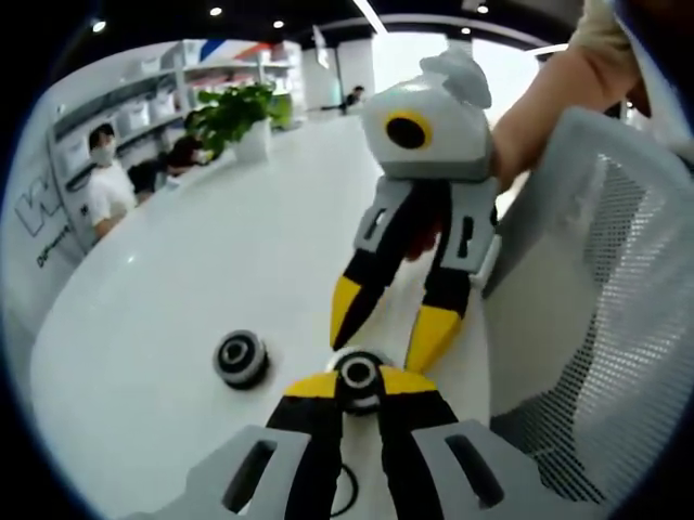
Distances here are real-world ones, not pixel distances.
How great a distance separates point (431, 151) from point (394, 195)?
0.049 metres

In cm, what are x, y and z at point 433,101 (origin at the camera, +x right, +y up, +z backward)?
(3.9, 8.2, -8.8)

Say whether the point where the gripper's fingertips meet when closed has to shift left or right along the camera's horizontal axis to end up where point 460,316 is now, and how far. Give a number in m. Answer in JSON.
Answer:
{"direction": "right", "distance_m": 0.053}

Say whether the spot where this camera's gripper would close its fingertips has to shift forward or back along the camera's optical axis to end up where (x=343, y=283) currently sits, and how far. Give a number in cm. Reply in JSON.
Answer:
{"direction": "forward", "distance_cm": 3.5}

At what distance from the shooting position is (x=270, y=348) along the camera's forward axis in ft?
0.526

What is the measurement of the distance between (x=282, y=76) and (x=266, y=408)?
176.84 inches

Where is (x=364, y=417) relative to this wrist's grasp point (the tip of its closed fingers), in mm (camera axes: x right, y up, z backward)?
(3, -34, -3)

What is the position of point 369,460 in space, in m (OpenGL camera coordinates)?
(0.008, -0.112, -0.097)

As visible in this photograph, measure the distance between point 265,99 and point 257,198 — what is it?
423 mm

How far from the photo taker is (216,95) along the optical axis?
0.498m

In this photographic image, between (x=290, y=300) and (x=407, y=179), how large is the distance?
138 millimetres

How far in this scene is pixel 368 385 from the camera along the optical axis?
0.113 m

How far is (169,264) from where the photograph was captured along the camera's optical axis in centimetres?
26.4

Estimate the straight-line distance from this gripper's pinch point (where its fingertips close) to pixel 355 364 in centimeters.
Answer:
0.9

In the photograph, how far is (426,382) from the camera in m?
0.090

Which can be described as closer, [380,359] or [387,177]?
[380,359]

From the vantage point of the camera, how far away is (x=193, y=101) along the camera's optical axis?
148.1 cm

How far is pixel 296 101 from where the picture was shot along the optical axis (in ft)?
11.150

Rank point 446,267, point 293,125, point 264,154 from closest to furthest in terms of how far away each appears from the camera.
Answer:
point 446,267, point 264,154, point 293,125

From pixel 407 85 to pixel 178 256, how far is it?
0.360 metres

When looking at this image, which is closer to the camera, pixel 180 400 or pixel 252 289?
pixel 180 400

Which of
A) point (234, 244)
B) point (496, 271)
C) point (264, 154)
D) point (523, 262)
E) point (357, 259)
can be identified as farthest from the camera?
point (264, 154)

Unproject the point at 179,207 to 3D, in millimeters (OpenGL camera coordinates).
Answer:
(-455, 153, -459)

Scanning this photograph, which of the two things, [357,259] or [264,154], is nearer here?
[357,259]

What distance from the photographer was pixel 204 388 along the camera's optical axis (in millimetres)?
133

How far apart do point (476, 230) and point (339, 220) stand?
0.197 meters

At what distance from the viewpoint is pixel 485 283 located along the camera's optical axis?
11.2 centimetres
